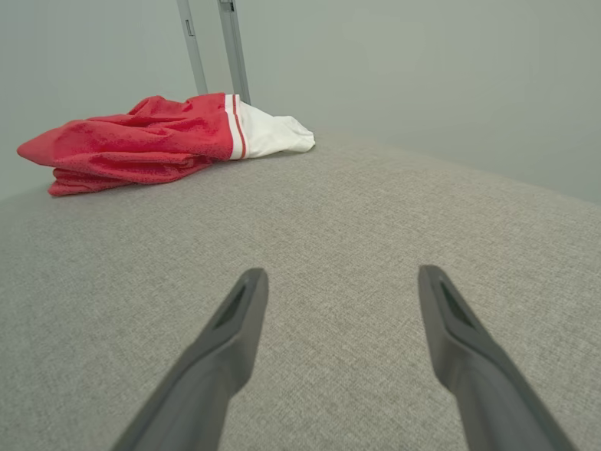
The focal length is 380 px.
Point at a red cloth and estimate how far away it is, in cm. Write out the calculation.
Position in the image: (146, 146)
Edges: (22, 156), (230, 130)
Size in pixels = √((230 − 22)² + (156 − 130)²) = 210 px
Physical size ≈ 20.8 cm
Distance from the camera = focal length × physical size / size in pixels = 380 × 20.8 / 210 = 37.6 cm
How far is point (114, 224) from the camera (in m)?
0.32
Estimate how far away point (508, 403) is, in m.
0.07
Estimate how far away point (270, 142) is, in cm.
40.6
